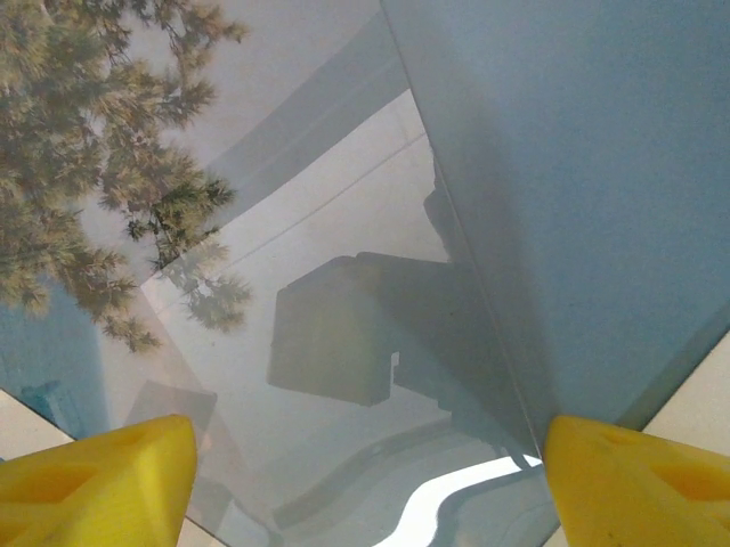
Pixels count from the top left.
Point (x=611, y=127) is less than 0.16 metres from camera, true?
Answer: yes
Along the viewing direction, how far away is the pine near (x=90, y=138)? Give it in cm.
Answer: 10.6
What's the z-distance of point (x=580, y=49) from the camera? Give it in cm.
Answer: 7.5
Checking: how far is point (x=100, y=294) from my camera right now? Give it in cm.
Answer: 11.6
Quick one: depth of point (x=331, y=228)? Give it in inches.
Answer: 3.7
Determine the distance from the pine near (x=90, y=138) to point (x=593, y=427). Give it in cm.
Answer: 12.7
